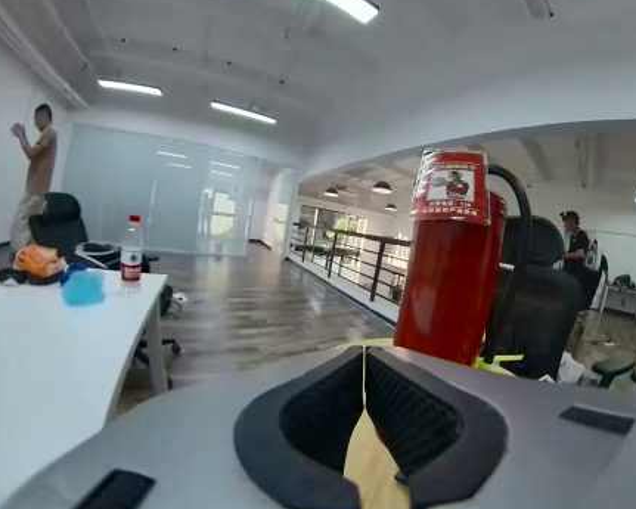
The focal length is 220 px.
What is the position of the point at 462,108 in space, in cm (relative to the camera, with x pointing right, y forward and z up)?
(145.7, 172.7, 154.4)

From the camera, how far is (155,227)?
4.31m

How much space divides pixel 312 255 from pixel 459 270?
15.060 feet

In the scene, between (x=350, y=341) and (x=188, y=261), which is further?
(x=188, y=261)

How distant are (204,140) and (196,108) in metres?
0.74

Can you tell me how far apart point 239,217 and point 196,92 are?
117.06 inches

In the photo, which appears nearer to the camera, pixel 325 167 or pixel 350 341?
pixel 350 341

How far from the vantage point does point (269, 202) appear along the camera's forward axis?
571.2 centimetres

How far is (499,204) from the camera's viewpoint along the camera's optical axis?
0.695 ft

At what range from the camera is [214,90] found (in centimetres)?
402.2

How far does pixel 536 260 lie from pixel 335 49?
12.722 feet

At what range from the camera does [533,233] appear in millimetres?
473

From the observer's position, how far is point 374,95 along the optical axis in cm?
303.0

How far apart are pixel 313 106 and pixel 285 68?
1.09 metres

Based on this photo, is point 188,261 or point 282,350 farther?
point 188,261

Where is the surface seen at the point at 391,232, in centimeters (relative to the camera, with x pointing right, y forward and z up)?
(200.3, 582.4, 60.1)

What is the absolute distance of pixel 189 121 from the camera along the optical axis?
13.672 ft

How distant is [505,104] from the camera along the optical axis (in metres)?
1.32

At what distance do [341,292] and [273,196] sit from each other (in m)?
3.39

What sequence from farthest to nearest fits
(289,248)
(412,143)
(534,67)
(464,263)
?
(289,248) → (412,143) → (534,67) → (464,263)

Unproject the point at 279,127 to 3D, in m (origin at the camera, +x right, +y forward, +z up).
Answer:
(-1.022, 4.989, 3.046)

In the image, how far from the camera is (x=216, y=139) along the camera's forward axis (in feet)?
14.79

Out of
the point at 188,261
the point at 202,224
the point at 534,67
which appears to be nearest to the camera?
the point at 534,67
